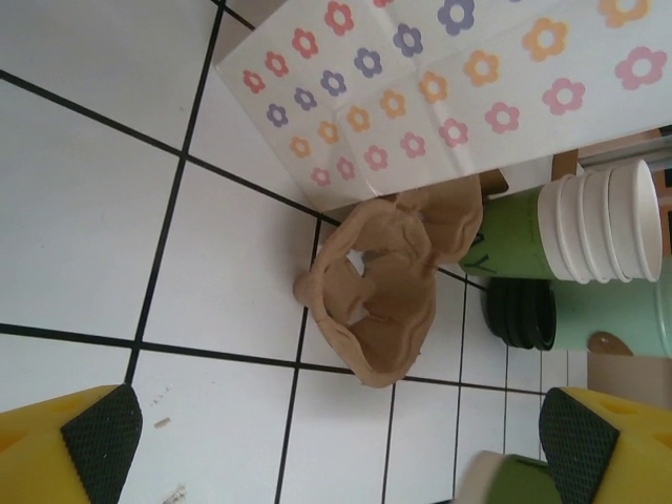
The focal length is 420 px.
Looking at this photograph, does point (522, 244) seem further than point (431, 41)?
Yes

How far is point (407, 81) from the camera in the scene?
0.612ft

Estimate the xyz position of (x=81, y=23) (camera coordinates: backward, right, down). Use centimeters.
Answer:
(-19.2, -11.8, -10.8)

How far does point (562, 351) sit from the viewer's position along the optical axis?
1.923ft

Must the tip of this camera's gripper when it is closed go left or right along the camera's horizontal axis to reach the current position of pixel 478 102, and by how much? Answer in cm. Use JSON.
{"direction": "right", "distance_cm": 6.0}

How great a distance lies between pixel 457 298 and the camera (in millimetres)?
401

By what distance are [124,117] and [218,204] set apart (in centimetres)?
6.3

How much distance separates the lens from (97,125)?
7.59 inches

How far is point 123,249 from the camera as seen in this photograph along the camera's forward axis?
19.6 centimetres

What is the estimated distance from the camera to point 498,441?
0.43 meters

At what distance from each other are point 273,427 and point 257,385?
0.093ft

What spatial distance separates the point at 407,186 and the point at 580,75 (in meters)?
0.10

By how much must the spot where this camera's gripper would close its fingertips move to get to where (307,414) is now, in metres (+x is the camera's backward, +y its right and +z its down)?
(-0.169, -0.018, 0.067)

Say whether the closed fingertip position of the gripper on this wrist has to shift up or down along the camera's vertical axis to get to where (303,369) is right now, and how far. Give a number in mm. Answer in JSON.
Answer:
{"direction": "down", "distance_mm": 39}

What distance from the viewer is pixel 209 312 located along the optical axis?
0.733 ft

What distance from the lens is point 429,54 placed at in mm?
172

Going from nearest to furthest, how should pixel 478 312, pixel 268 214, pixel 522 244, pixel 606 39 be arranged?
pixel 606 39 < pixel 268 214 < pixel 522 244 < pixel 478 312

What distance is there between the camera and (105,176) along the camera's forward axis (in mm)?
193

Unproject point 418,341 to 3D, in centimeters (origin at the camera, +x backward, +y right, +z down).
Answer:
(-27.7, 5.6, 5.8)

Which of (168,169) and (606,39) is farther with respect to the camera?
(168,169)

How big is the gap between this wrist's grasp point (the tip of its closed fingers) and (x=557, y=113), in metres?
0.14

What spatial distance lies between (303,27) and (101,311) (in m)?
0.16

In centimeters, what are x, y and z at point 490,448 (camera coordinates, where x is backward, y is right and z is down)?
(-42.0, 16.0, 19.8)

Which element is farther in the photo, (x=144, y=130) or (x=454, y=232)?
(x=454, y=232)

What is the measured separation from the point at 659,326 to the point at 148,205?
46.1 cm

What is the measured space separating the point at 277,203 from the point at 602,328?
0.38 metres

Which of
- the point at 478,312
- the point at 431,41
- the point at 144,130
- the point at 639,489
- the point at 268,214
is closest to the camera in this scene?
the point at 639,489
